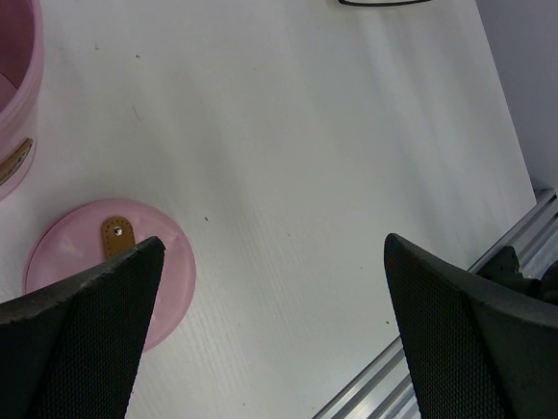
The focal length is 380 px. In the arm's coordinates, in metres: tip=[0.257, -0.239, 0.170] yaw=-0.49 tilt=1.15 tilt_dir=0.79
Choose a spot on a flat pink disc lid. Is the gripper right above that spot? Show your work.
Flat pink disc lid: pixel (66, 252)
Going straight down, the gripper lands at: (158, 255)
Error right in the image ≈ -0.063 m
Error up in the image ≈ -0.001 m
Image right, in the arm's axes = (cos(yaw), sin(yaw)) = (cos(-0.49), sin(-0.49)) = (0.882, -0.471)
Image up, in the arm's axes = (-sin(yaw), cos(yaw)) = (0.471, 0.882)
Move = error right × image right + error up × image up = -0.063 × (0.882, -0.471) + (-0.001) × (0.471, 0.882) = (-0.056, 0.029) m
Goal = tip + move = (0.257, -0.239) + (-0.056, 0.029) = (0.201, -0.210) m
Distance to move = √((-0.056)² + 0.029²) = 0.063 m
Lined up (within 0.02 m)? 0.063 ≥ 0.02, so no
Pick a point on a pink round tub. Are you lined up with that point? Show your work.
Pink round tub: pixel (3, 127)
Going straight down, the gripper lands at: (158, 255)
Error right in the image ≈ -0.092 m
Error up in the image ≈ 0.034 m
Image right, in the arm's axes = (cos(yaw), sin(yaw)) = (cos(-0.49), sin(-0.49)) = (0.882, -0.471)
Image up, in the arm's axes = (-sin(yaw), cos(yaw)) = (0.471, 0.882)
Move = error right × image right + error up × image up = -0.092 × (0.882, -0.471) + 0.034 × (0.471, 0.882) = (-0.065, 0.073) m
Goal = tip + move = (0.257, -0.239) + (-0.065, 0.073) = (0.192, -0.166) m
Distance to move = √((-0.065)² + 0.073²) = 0.098 m
Lined up (within 0.02 m)? 0.098 ≥ 0.02, so no
